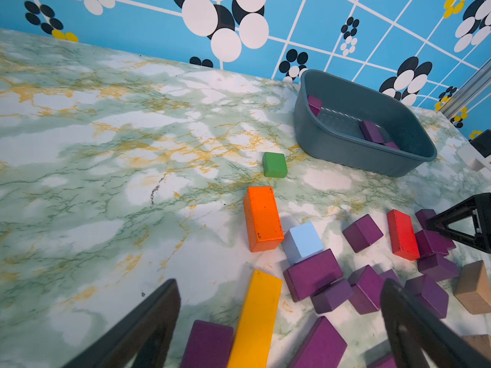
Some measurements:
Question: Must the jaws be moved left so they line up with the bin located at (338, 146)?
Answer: No.

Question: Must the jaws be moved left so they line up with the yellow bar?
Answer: Yes.

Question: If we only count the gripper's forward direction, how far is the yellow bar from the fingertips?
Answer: 41 mm.

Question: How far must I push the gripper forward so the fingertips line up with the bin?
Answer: 223 mm.

